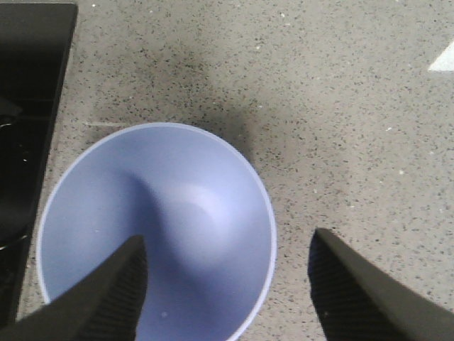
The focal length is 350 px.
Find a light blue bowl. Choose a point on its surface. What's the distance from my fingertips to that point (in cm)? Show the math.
Where the fingertips would meet: pixel (231, 257), depth ≈ 11.7 cm
Light blue bowl: pixel (169, 182), depth ≈ 28.3 cm
Forward = object depth - fingertip depth = 28.3 - 11.7 = 16.6 cm
Right of the fingertips ≈ -5.0 cm
Down from the fingertips ≈ -1.6 cm
Total distance = √(forward² + right² + down²) = √(16.6² + (-5.0)² + (-1.6)²) = 17.4 cm
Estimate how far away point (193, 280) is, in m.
0.260
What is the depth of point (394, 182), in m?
0.284
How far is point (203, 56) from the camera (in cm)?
32.7
